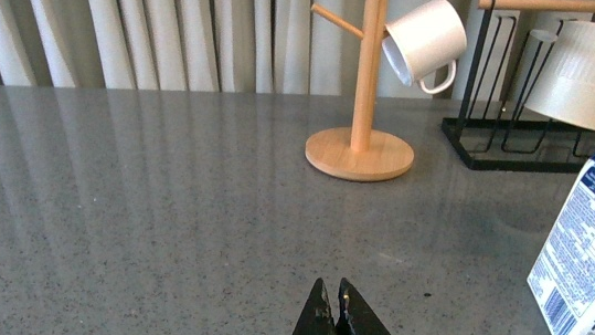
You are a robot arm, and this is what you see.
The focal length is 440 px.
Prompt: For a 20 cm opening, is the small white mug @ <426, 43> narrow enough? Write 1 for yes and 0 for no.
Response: 1

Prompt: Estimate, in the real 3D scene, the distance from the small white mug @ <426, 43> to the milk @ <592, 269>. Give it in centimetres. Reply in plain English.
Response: The milk @ <592, 269> lies at a distance from the small white mug @ <426, 43> of about 26.5 cm.

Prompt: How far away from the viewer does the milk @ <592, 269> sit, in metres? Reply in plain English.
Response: From the lens, the milk @ <592, 269> is about 0.268 m away.

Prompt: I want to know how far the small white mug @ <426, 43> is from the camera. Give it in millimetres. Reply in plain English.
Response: Relative to the camera, the small white mug @ <426, 43> sits at a depth of 440 mm.

